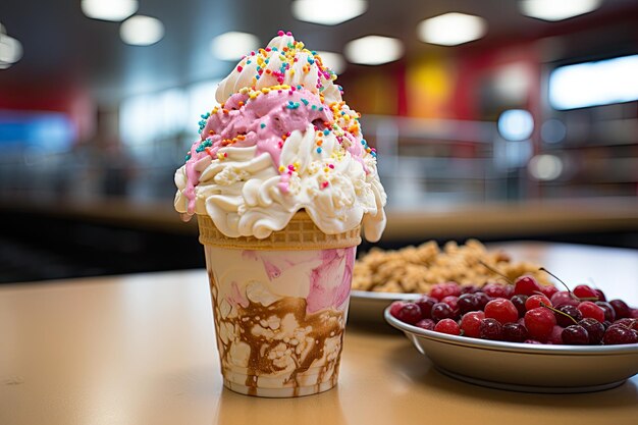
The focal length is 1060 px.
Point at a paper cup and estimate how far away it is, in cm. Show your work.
Location: (279, 306)
Edge pixels: (279, 395), (296, 214)
Span in pixels = √((296 - 279)² + (395 - 214)²) = 182 px
True span ≈ 10.3 cm
Distance = focal length × true span / span in pixels = 1060 × 10.3 / 182 = 60.0 cm
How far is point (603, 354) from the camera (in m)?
0.578
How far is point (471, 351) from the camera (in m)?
0.603
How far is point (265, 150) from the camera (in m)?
0.593
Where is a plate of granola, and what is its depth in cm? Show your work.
Location: (426, 274)
Edge pixels: (353, 286), (538, 266)
Span in pixels = √((538 - 353)² + (286 - 266)²) = 186 px
True span ≈ 14.7 cm
Distance = focal length × true span / span in pixels = 1060 × 14.7 / 186 = 83.8 cm
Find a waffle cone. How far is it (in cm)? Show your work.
Location: (282, 237)
Edge pixels: (201, 235), (360, 237)
Span in pixels = √((360 - 201)² + (237 - 235)²) = 159 px
True span ≈ 8.9 cm
Distance = focal length × true span / span in pixels = 1060 × 8.9 / 159 = 59.3 cm
